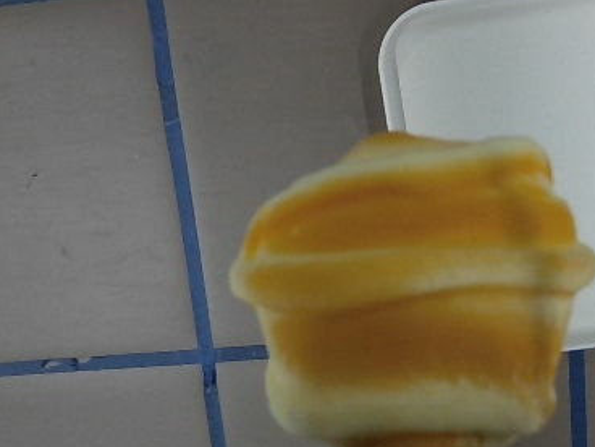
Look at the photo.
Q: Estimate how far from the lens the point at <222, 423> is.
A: Approximately 50.6 centimetres.
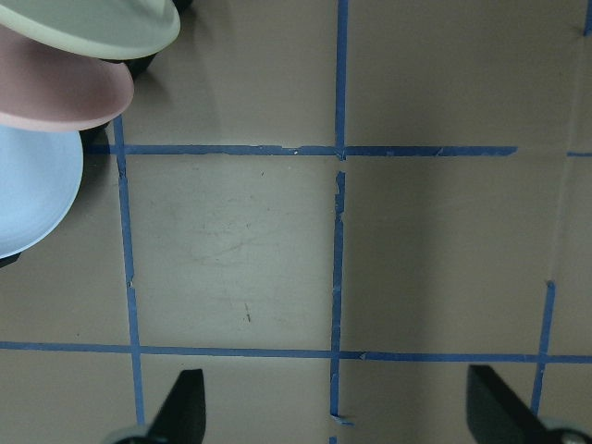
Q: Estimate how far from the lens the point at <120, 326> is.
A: Approximately 52.4 centimetres.
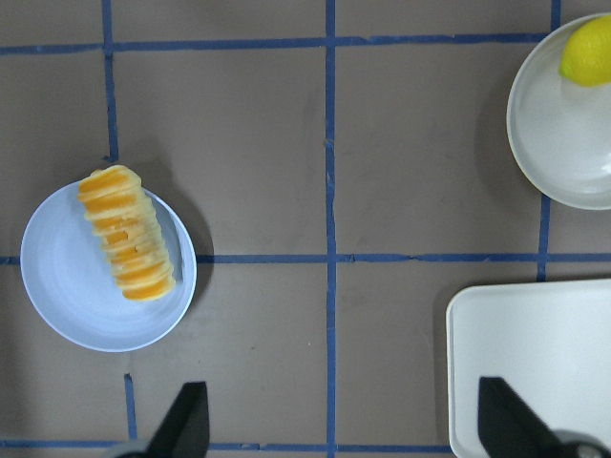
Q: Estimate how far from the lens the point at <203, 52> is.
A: Approximately 47.4 centimetres.
